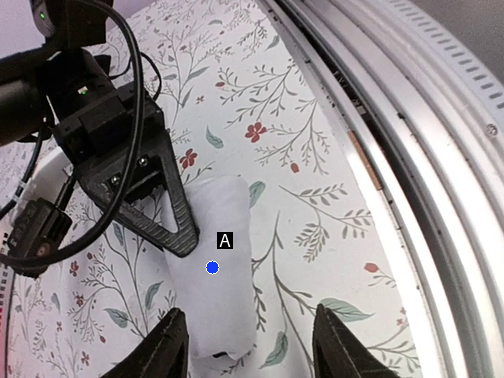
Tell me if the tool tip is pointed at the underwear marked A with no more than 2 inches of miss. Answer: yep
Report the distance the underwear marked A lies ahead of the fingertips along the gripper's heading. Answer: 2.0 inches
